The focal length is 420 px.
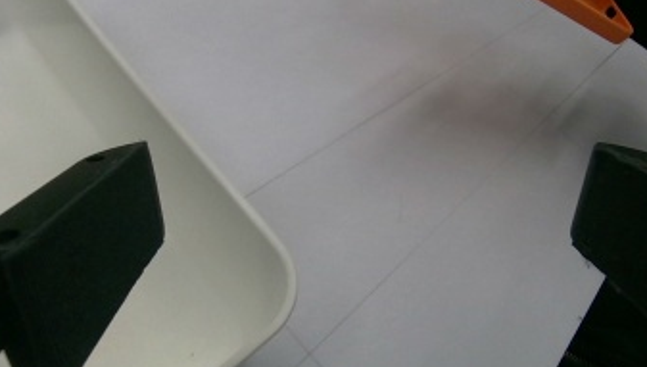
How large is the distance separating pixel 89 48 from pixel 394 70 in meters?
0.236

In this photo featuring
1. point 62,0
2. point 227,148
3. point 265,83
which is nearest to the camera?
point 62,0

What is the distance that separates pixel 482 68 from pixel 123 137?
315 mm

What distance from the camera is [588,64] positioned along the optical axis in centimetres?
44.5

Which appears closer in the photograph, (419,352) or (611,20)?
(419,352)

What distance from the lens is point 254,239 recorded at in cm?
14.8

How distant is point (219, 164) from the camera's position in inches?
10.28

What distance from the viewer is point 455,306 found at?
249 mm

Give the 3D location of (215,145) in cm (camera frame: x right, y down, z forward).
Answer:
(-6.8, -2.4, 26.8)

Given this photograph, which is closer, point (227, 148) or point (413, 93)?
point (227, 148)

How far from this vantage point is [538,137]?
356 mm

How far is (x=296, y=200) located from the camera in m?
0.261

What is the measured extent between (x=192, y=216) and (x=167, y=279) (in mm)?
48

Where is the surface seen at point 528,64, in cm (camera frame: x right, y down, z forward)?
(20.8, -12.0, 41.4)

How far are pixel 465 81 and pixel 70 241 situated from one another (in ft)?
1.196

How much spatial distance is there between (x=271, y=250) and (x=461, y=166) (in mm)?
215

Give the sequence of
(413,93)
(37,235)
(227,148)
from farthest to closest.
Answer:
1. (413,93)
2. (227,148)
3. (37,235)

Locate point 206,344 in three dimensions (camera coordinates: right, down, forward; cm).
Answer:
(-5.7, 7.9, 20.4)

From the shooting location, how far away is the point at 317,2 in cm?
37.8

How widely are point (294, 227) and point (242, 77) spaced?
0.123m

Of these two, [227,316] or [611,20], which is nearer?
[227,316]

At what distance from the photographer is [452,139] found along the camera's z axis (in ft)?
1.072

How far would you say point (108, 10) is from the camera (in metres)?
0.307
